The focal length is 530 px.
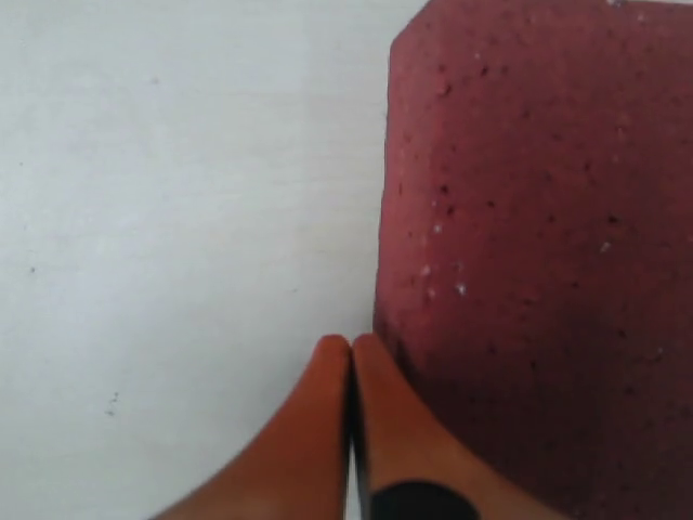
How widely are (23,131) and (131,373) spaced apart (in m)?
0.067

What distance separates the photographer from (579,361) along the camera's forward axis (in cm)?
10.1

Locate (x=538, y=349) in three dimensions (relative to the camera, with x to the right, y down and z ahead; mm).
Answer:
(36, 21, 101)

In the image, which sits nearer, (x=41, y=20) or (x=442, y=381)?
(x=442, y=381)

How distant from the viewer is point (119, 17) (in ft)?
0.432

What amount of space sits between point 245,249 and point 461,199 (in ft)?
0.213

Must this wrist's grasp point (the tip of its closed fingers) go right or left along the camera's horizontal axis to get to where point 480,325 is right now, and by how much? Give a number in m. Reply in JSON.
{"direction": "right", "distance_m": 0.024}

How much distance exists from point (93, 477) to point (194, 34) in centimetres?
12.0

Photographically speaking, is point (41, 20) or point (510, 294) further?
point (41, 20)

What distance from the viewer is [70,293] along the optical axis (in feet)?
0.455

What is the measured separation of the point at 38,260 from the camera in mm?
137

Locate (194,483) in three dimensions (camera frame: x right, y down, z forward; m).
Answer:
(-0.042, 0.069, 0.150)

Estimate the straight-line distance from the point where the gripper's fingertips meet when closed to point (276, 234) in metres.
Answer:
0.045

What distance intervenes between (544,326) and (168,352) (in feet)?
0.315

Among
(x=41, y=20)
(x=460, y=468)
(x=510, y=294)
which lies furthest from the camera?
(x=41, y=20)

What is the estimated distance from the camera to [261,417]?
14.9 centimetres

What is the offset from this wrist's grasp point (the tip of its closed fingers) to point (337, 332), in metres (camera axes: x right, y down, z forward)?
(-0.004, -0.005, 0.029)

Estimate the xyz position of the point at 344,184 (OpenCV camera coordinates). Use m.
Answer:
(0.000, -0.014, 0.144)

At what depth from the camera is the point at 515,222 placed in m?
0.101

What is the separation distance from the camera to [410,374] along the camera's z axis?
107 millimetres

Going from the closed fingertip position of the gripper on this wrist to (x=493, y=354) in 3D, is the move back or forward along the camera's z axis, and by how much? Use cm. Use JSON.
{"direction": "back", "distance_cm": 1.9}

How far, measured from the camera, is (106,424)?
0.144 metres

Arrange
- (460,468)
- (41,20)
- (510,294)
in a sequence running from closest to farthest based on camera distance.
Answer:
(460,468) → (510,294) → (41,20)

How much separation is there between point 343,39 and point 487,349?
86mm

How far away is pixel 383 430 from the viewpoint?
7.8 centimetres

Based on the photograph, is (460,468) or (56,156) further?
(56,156)

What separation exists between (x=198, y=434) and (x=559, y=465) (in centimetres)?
9.4
